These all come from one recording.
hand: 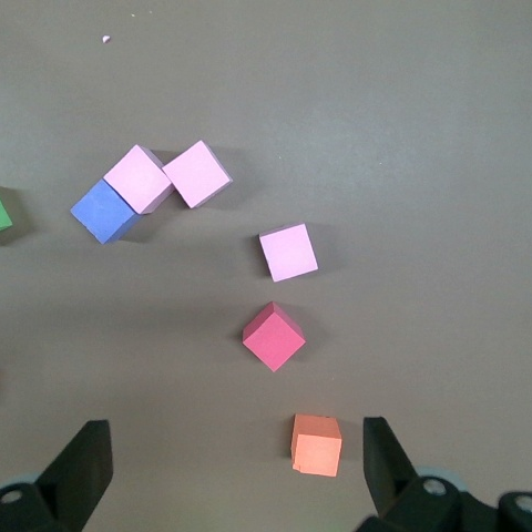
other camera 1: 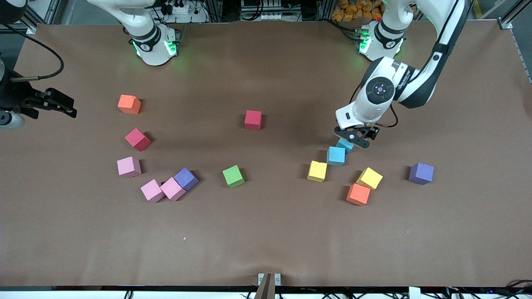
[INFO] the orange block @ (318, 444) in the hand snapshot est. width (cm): 6.9
